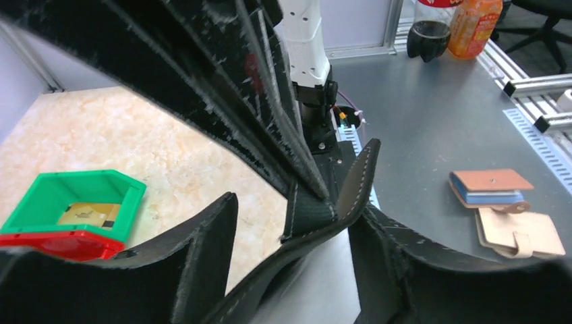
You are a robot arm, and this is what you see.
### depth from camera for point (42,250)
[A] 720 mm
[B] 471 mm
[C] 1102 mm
[B] 471 mm

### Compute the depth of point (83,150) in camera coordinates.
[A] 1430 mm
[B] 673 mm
[B] 673 mm

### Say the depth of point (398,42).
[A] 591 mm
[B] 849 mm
[B] 849 mm

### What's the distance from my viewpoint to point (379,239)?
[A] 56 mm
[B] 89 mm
[B] 89 mm

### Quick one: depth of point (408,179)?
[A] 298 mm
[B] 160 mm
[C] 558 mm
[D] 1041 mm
[C] 558 mm

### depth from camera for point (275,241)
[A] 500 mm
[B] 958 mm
[A] 500 mm

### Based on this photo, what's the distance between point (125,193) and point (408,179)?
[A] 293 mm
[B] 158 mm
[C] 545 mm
[C] 545 mm

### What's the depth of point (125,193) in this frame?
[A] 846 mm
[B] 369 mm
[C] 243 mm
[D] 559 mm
[D] 559 mm

